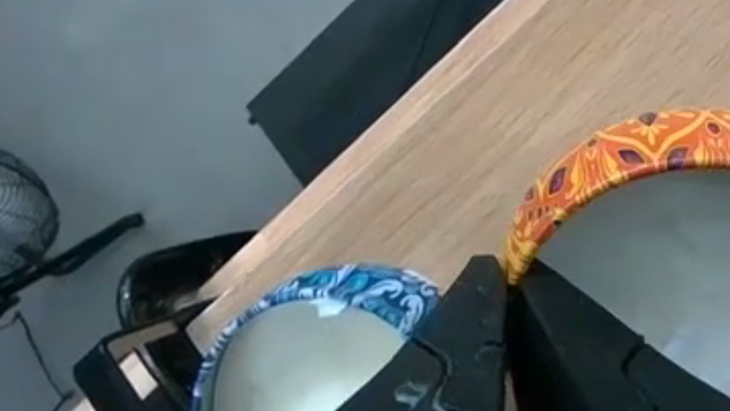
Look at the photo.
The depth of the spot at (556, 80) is 13.6 centimeters.
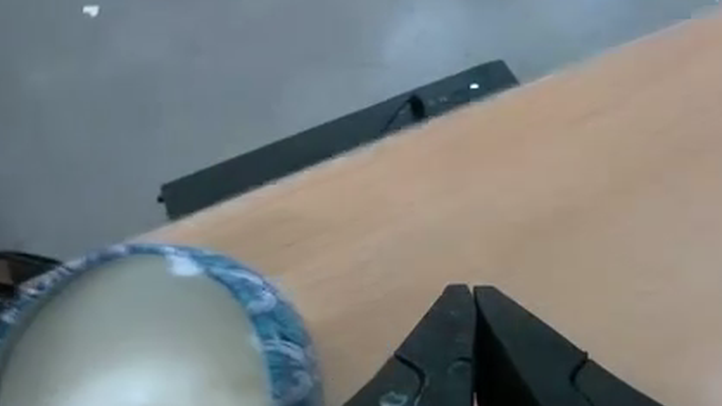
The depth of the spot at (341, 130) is 70.5 centimeters.
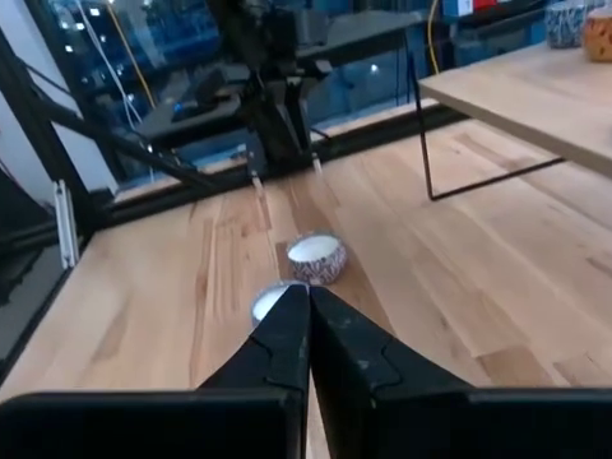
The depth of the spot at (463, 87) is 40.3 centimeters.
